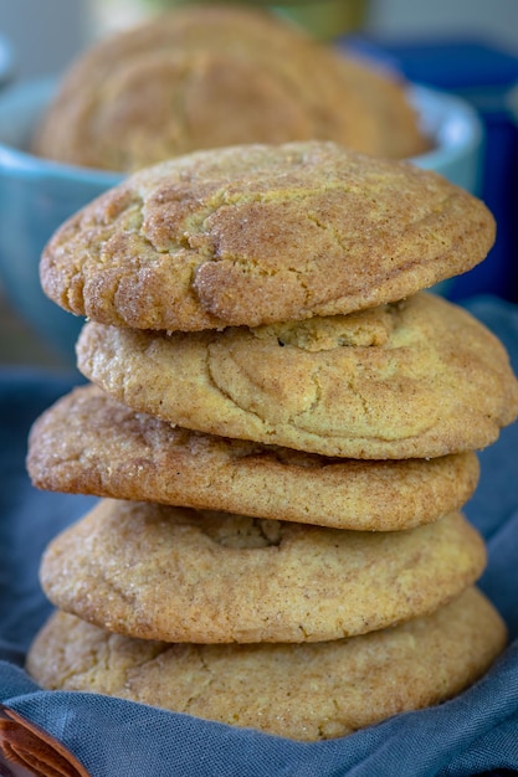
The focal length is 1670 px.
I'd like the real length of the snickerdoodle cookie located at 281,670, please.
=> 8.1 centimetres
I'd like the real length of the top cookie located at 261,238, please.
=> 7.4 centimetres
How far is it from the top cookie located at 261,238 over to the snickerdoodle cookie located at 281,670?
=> 7.6 centimetres
